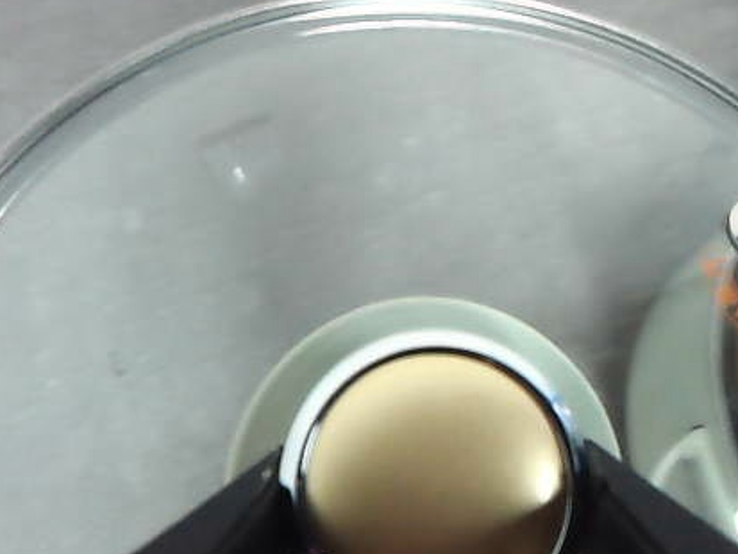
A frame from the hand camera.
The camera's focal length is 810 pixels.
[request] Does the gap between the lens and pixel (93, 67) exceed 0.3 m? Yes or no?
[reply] yes
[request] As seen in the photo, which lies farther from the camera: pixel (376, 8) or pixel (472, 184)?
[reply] Pixel (472, 184) is further away.
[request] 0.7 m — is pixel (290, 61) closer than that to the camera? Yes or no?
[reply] yes
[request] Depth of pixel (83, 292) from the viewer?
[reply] Roughly 0.478 m from the viewpoint.
